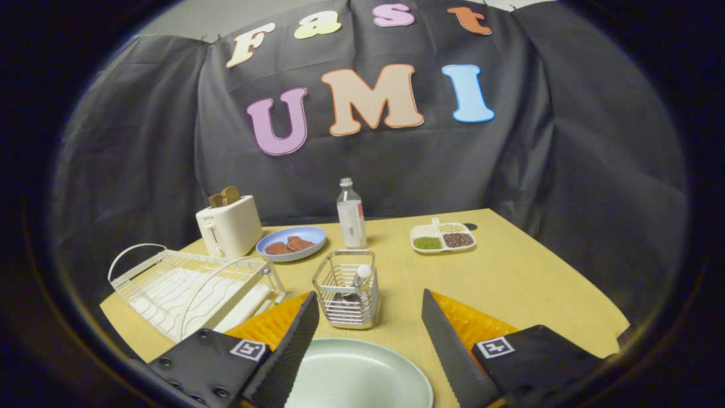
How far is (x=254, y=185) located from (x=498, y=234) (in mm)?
981

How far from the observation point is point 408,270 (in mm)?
431

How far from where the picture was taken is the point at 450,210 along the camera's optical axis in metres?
0.818

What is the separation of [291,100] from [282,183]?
416mm

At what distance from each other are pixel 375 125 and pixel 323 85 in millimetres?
306

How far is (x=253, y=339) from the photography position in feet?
0.245

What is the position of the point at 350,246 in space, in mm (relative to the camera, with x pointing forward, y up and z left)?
(569, -131, 32)

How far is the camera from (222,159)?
0.909 metres

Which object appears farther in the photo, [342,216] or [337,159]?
[337,159]

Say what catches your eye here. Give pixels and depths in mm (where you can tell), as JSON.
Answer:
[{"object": "clear plastic bottle", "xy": [350, 214]}, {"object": "pale green oval plate", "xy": [357, 391]}, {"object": "white toaster", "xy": [230, 225], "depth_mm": 544}, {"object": "round blue plate", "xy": [291, 243], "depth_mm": 601}, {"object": "square wire basket", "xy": [346, 288]}, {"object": "white wire dish rack", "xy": [188, 285]}]

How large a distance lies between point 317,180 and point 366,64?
607mm

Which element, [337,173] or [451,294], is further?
[337,173]

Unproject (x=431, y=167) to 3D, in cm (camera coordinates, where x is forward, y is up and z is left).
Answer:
(79.4, 16.4, -26.4)

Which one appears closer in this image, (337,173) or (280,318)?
(280,318)

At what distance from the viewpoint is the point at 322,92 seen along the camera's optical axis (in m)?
0.778

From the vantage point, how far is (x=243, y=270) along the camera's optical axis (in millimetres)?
446

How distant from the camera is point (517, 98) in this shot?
24.90 inches

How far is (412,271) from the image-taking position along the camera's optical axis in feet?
1.389
